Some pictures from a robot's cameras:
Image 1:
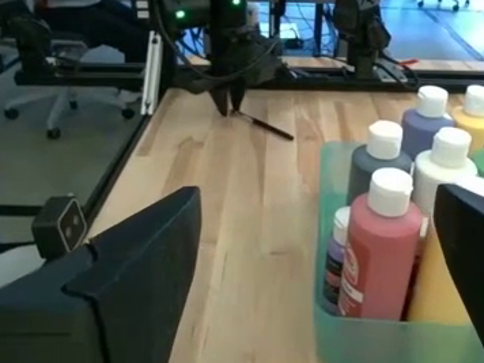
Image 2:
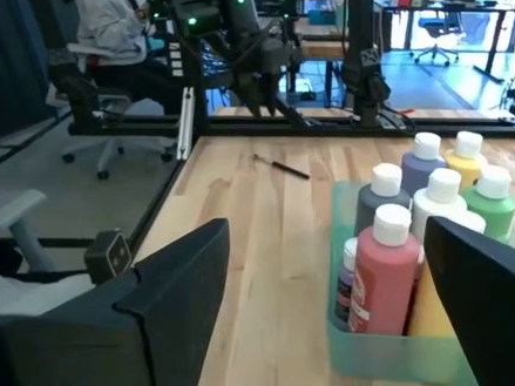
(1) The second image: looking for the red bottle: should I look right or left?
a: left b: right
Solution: b
